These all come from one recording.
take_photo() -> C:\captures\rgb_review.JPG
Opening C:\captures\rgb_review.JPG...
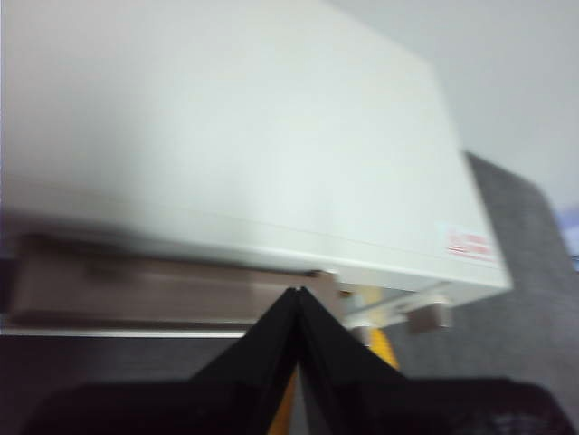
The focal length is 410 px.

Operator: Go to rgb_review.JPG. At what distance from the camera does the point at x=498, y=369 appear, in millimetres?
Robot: roughly 581 millimetres
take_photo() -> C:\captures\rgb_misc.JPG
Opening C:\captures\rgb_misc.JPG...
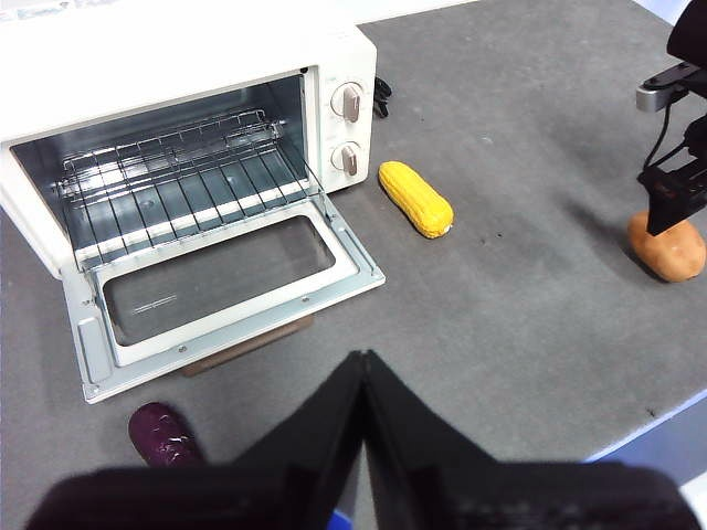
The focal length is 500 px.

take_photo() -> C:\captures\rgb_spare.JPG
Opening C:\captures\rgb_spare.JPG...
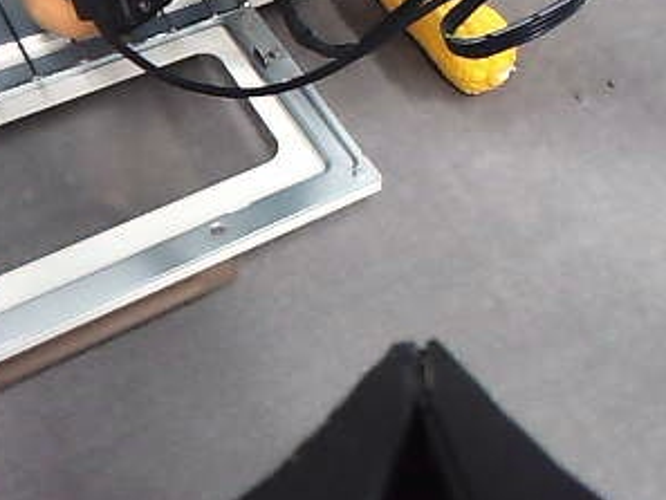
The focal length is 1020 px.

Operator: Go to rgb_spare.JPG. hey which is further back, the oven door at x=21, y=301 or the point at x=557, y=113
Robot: the point at x=557, y=113
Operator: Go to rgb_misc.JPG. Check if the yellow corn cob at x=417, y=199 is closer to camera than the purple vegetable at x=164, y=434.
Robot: no
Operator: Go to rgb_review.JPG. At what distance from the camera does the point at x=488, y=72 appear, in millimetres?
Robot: roughly 634 millimetres
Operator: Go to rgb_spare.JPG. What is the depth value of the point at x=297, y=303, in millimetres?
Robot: roughly 523 millimetres
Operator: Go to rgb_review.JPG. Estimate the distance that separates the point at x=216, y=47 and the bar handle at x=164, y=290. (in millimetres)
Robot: roughly 130 millimetres
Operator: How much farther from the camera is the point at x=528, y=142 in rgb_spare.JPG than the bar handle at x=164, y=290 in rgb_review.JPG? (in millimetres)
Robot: 425 millimetres
